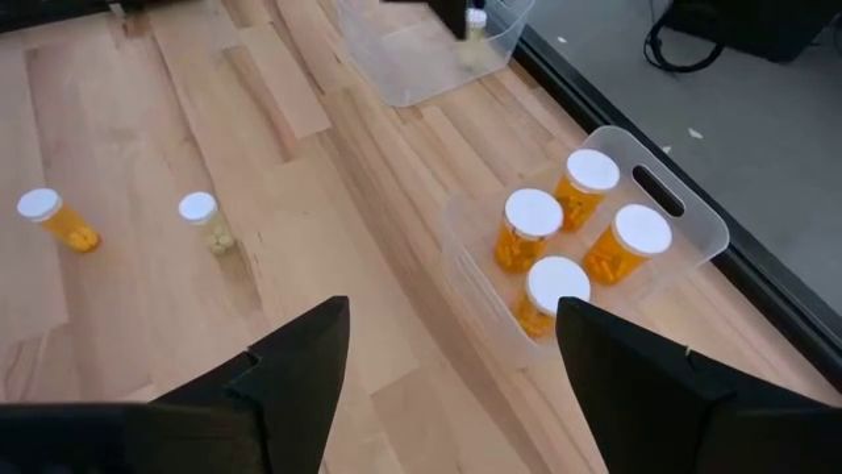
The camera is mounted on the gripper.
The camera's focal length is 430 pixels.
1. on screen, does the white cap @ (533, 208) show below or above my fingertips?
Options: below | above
above
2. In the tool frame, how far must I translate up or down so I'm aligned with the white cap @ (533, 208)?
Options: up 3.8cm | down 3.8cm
down 3.8cm
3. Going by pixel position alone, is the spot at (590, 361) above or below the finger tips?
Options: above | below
below
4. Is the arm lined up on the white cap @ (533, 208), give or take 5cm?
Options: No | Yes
No
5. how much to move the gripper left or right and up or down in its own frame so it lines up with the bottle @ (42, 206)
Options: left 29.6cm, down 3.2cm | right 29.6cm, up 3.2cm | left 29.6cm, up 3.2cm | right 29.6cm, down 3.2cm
left 29.6cm, down 3.2cm
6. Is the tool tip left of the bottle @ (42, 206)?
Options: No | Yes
No
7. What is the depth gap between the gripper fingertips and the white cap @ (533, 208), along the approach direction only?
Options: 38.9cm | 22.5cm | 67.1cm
22.5cm
